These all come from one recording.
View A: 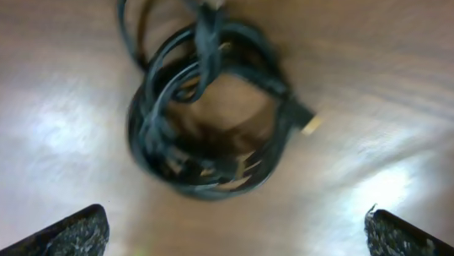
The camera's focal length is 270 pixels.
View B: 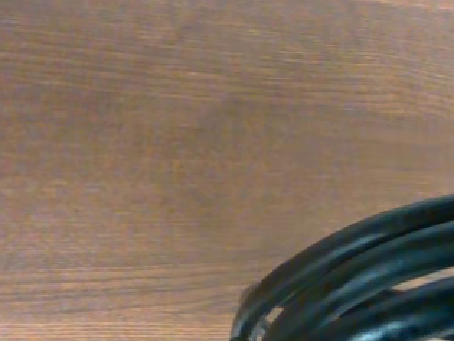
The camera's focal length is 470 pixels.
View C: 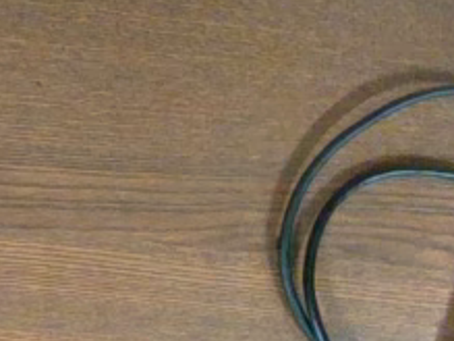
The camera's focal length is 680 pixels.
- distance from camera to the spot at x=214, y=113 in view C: 359 millimeters
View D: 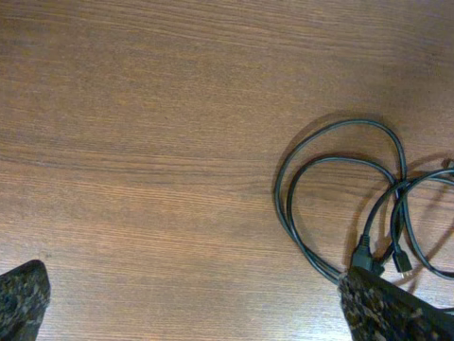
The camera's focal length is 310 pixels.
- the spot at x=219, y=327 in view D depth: 340 millimeters
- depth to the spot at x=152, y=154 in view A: 236 millimeters
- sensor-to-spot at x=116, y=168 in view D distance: 334 millimeters
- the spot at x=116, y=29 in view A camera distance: 210 millimeters
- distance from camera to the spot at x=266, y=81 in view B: 400 millimeters
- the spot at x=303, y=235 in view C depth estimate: 363 millimeters
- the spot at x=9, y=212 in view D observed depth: 316 millimeters
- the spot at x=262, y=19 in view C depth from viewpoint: 369 millimeters
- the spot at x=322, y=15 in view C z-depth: 377 millimeters
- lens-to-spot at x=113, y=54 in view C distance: 351 millimeters
